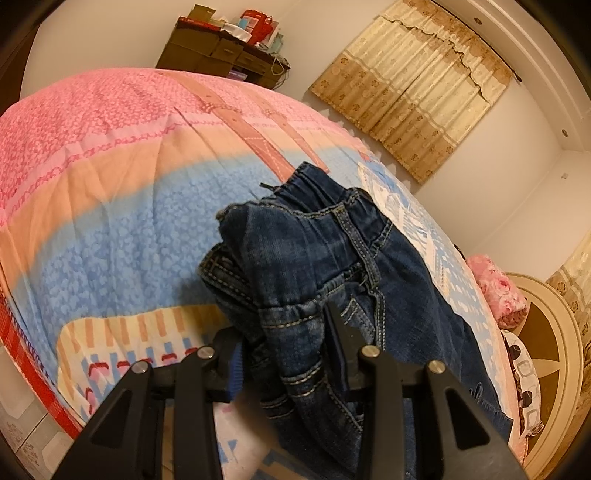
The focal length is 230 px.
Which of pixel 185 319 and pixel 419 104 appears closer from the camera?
pixel 185 319

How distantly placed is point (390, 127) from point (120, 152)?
2290 millimetres

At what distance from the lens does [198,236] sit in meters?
0.127

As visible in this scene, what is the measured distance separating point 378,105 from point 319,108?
2.051 feet

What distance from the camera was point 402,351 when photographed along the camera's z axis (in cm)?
13.6

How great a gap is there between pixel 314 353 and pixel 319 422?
0.033 meters

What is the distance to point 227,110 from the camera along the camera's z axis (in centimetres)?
22.7

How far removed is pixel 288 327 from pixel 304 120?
440mm

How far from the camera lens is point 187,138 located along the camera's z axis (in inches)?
6.30

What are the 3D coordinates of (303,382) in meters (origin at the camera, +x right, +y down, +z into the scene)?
(0.006, 0.053, 0.082)

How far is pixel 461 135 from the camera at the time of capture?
149.8cm

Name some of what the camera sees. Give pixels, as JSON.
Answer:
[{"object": "wooden desk", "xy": [222, 55]}, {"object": "pink pillow", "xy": [495, 292]}]

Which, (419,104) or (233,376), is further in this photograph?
(419,104)

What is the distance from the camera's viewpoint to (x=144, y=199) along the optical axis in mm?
116

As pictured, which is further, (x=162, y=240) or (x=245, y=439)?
(x=162, y=240)

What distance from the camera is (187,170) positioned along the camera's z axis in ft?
0.479

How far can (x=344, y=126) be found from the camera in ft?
6.609

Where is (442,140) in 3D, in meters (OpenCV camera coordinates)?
(1.488, -1.083, 1.619)
